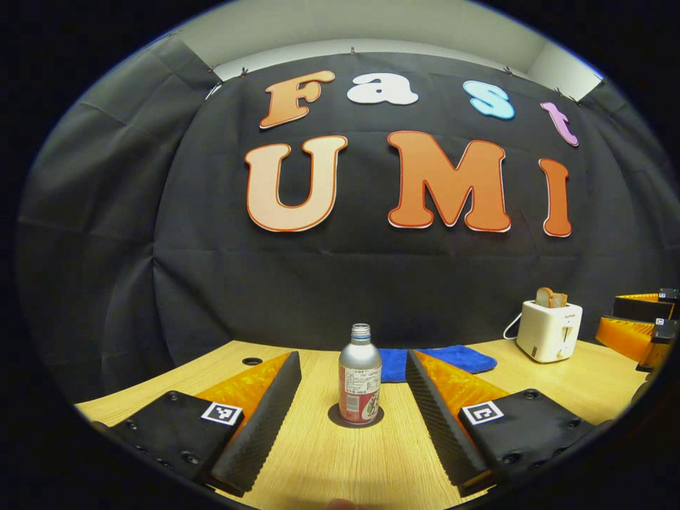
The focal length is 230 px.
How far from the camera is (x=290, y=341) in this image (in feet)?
1.87

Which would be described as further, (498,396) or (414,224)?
(414,224)

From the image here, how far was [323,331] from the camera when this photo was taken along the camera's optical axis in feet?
1.85

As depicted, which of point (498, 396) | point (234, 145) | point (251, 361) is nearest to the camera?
point (498, 396)

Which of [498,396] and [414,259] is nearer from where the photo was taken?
[498,396]

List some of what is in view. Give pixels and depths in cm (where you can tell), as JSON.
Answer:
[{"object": "dark round coaster", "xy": [354, 425], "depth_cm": 23.6}, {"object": "silver water bottle", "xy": [360, 376]}, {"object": "white toaster", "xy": [548, 330]}, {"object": "table", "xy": [334, 467]}, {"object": "folded blue cloth", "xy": [447, 355], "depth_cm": 45.2}]

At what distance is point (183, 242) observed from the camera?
56.1 centimetres

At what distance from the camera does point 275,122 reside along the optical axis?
0.54 meters

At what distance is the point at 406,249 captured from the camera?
535mm

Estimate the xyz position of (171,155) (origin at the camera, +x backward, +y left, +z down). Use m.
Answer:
(-0.553, 0.590, -0.397)

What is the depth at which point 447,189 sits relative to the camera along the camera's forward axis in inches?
20.14

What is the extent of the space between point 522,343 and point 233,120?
1145mm

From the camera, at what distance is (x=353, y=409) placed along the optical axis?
0.24 m

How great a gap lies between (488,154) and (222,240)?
810mm

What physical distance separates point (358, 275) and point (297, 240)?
0.18m

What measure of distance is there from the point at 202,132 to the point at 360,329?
826 millimetres

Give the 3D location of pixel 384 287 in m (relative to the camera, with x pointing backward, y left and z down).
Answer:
(-0.546, -0.109, 0.090)

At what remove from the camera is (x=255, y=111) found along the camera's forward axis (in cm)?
55.7
